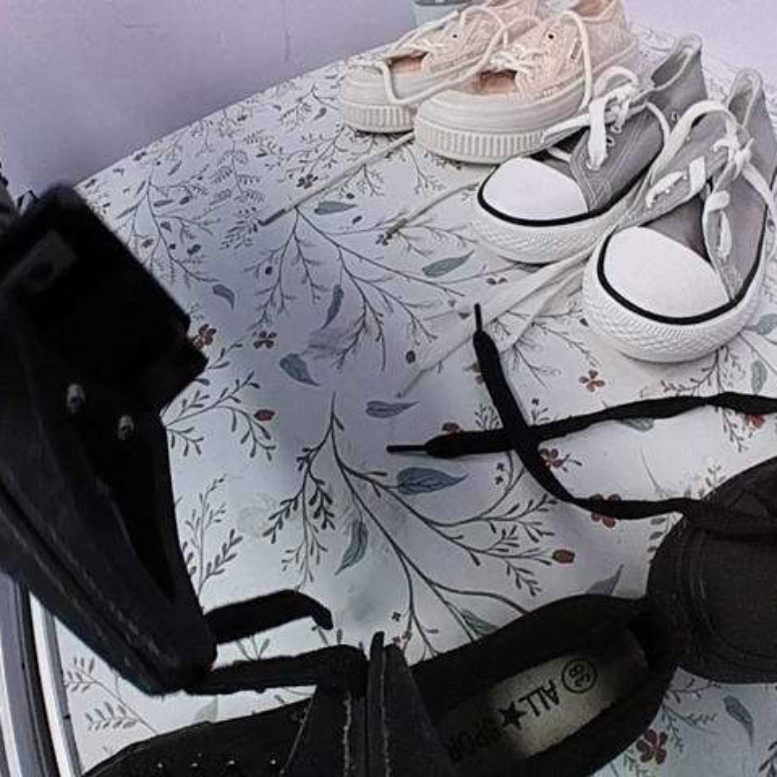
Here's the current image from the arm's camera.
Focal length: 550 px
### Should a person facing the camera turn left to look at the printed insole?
yes

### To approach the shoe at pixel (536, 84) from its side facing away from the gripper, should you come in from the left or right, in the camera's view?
right

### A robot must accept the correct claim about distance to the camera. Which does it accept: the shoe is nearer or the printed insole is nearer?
the printed insole is nearer

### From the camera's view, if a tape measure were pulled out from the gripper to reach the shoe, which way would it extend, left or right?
right

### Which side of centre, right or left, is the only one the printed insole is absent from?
left

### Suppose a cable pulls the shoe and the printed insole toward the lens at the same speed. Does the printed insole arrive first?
yes

